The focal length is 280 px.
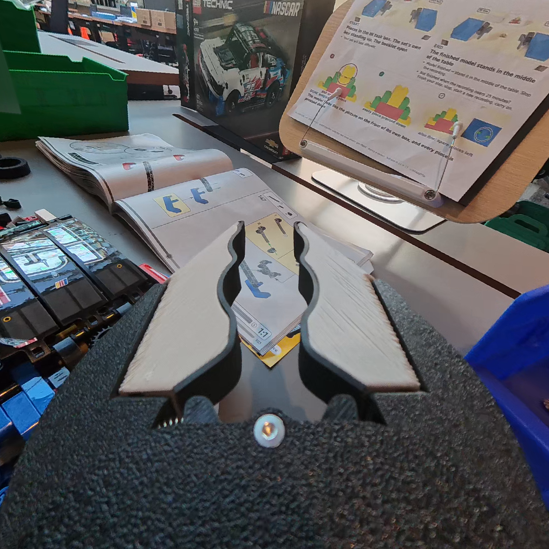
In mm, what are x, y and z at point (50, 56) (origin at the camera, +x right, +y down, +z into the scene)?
(-466, -452, 534)

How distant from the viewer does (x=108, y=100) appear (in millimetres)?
491

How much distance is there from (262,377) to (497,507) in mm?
167

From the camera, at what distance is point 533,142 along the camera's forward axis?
0.289 meters

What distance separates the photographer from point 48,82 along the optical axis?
16.42 inches

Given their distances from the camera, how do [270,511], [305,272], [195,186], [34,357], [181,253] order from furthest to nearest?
[195,186] > [181,253] > [34,357] > [305,272] > [270,511]

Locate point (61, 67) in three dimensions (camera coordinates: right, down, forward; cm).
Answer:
(-45.9, -44.7, 55.7)

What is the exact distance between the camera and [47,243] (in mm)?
173

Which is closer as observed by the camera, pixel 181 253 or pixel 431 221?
pixel 181 253

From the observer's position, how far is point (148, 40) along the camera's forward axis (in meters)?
2.806

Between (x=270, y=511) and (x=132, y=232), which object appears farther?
(x=132, y=232)

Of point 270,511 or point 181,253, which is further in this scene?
point 181,253

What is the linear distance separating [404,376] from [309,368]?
0.074 feet

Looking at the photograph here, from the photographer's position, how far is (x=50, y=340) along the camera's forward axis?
0.146 metres

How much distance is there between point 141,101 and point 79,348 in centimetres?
84.0

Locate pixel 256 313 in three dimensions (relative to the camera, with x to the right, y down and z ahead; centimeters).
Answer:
(-1.6, 3.3, 24.7)

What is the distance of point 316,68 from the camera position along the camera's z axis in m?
0.404

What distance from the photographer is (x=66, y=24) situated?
7.699ft

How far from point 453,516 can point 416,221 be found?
1.431 ft

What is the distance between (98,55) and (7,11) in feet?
1.305

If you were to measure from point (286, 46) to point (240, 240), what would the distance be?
493mm

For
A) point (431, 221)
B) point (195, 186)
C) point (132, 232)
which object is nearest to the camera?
point (132, 232)

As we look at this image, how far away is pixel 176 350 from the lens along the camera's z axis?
0.072m
